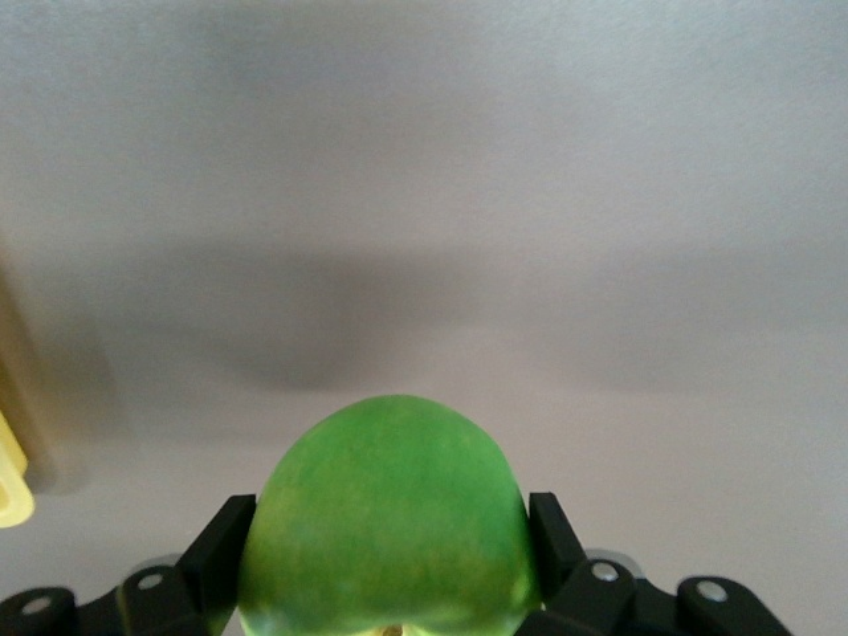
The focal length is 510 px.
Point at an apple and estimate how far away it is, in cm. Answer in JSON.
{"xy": [390, 530], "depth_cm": 11.3}
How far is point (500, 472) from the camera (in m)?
0.138
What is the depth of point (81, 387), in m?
0.314
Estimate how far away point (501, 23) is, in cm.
20.2
